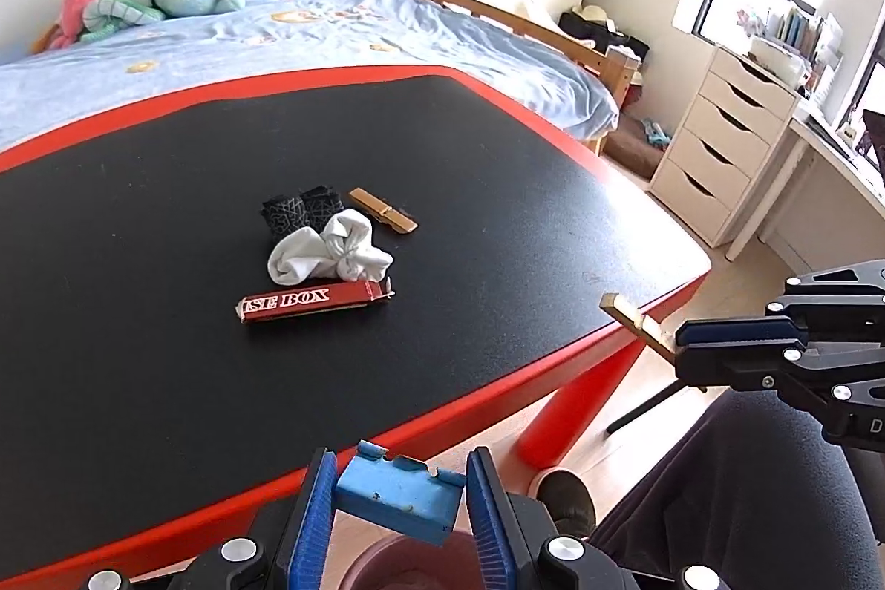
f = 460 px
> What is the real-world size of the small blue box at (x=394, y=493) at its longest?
About 3 cm
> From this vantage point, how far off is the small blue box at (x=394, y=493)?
About 11 cm
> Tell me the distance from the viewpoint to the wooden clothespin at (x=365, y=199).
About 34 cm
